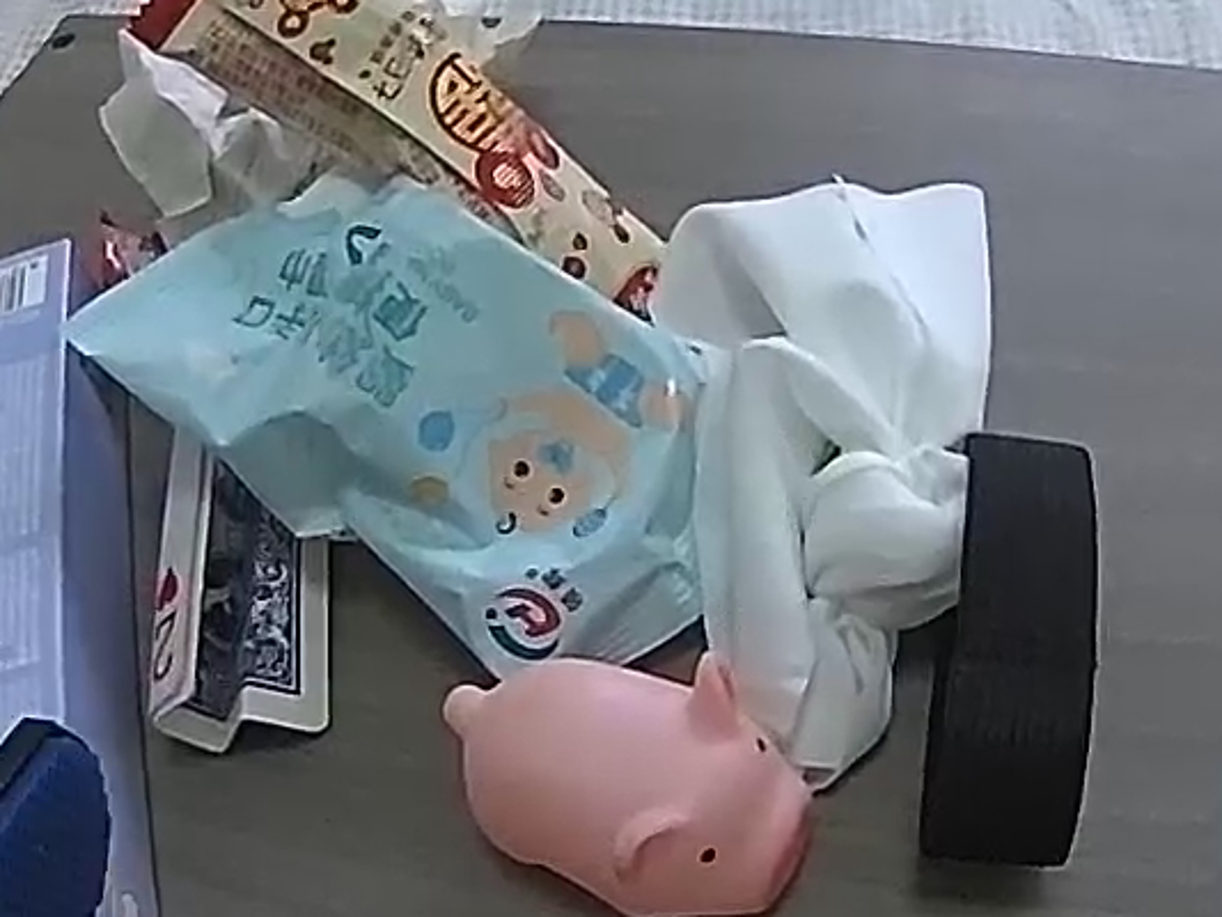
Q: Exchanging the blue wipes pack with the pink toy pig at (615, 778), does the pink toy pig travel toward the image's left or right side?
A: Left
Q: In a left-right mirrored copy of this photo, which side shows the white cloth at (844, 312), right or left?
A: Left
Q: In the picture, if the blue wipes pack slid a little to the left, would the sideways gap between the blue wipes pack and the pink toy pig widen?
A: Yes
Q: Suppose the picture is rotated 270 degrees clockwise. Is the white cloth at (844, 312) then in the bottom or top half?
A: Top
